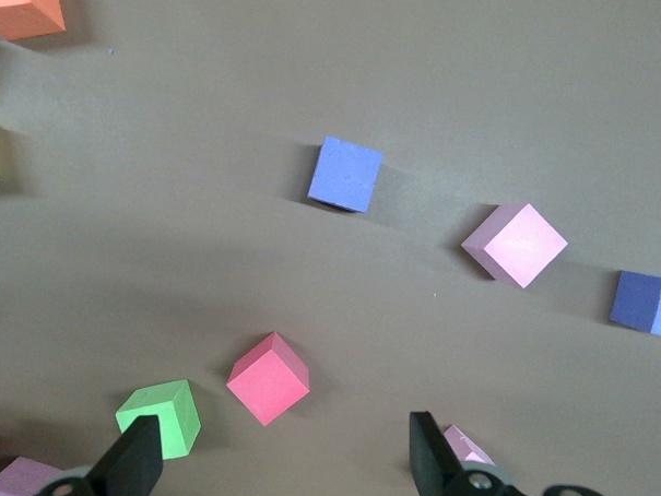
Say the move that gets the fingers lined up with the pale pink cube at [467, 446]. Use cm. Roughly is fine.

That's 18 centimeters to the right and 17 centimeters down.

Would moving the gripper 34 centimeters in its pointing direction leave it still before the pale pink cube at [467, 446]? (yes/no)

no

